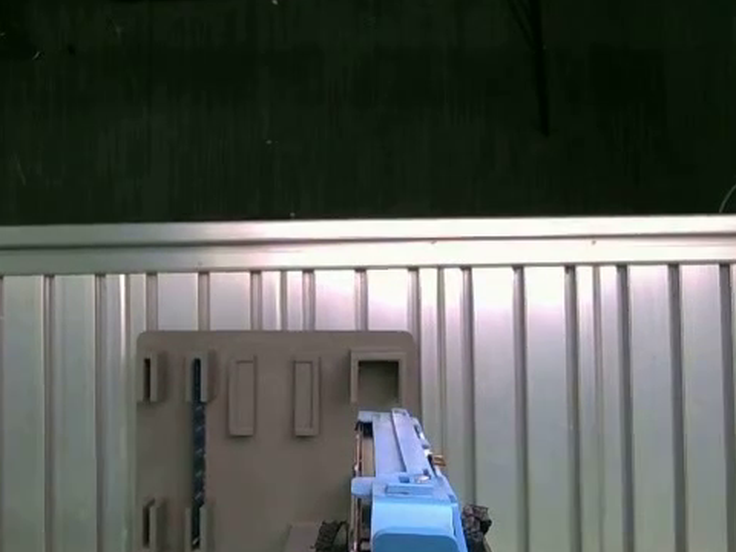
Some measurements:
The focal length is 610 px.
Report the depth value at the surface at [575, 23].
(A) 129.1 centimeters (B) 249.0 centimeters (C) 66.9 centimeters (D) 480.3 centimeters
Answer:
A
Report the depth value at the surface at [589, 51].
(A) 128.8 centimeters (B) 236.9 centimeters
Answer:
A
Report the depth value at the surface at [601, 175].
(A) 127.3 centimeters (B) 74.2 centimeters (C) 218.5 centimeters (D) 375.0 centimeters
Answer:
A
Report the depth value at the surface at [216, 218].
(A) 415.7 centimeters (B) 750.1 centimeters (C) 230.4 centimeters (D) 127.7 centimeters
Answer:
D
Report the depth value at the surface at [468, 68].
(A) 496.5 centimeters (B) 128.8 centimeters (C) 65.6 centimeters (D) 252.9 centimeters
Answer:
B
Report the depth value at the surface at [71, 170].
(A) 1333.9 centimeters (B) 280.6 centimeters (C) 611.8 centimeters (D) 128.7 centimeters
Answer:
D
